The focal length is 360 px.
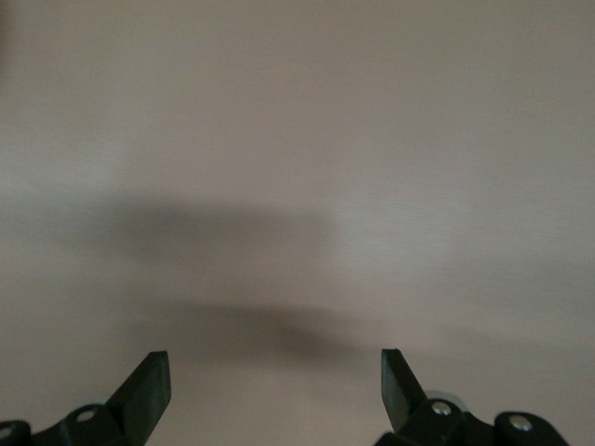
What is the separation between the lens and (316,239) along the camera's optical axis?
211 millimetres

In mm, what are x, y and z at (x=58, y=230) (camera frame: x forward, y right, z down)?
(210, -142, 4)

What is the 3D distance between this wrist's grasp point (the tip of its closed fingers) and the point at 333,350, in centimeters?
5.9

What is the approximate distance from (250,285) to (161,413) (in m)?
0.09

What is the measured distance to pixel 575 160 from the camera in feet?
0.70

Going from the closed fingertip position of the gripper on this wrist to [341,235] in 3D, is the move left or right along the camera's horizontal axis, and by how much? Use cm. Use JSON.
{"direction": "right", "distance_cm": 3.5}

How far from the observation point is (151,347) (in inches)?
8.26

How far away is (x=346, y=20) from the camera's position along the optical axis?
212mm

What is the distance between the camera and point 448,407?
10.2 cm

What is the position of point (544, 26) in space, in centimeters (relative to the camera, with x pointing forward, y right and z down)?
(21.2, 14.6, -11.8)

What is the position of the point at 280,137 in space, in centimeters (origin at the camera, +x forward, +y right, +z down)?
(21.1, -1.1, -5.1)

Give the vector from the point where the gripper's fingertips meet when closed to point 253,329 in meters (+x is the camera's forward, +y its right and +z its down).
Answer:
(0.047, -0.016, 0.002)

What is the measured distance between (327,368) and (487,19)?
22.8cm

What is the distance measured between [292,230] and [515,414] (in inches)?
5.48

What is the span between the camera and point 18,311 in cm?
21.0

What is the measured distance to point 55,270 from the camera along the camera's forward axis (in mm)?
210

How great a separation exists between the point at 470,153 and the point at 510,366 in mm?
129

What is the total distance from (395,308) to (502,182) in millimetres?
98

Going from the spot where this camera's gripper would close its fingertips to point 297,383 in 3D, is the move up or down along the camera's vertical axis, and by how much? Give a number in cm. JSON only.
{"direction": "down", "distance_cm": 3.4}

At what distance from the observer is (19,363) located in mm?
210

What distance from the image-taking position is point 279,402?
8.33 inches
